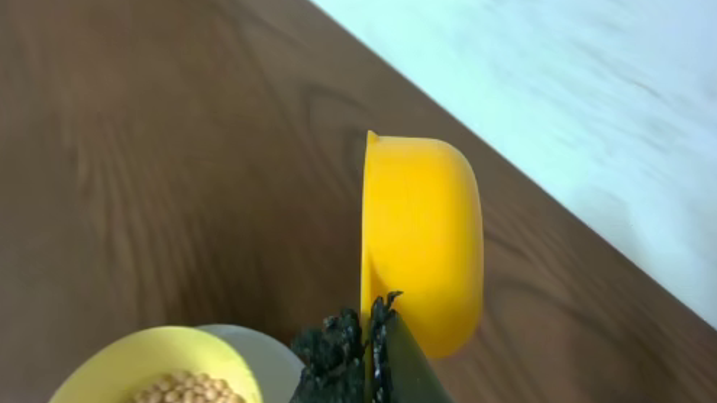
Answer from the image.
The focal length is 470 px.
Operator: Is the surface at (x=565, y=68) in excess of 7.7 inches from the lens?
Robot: yep
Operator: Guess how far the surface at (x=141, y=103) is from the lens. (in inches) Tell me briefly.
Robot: Maybe 20.5 inches.
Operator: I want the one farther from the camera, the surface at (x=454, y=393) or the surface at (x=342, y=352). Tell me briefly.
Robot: The surface at (x=454, y=393) is the farther one.
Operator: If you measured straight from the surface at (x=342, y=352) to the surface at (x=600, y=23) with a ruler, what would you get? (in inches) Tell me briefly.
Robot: 12.4 inches or so.
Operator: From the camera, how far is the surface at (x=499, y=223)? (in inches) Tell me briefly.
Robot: I'd estimate 16.1 inches.
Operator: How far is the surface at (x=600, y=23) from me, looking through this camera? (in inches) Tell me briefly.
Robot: 12.1 inches, roughly.
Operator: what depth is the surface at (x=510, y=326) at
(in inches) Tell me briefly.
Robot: Roughly 13.9 inches from the viewpoint.
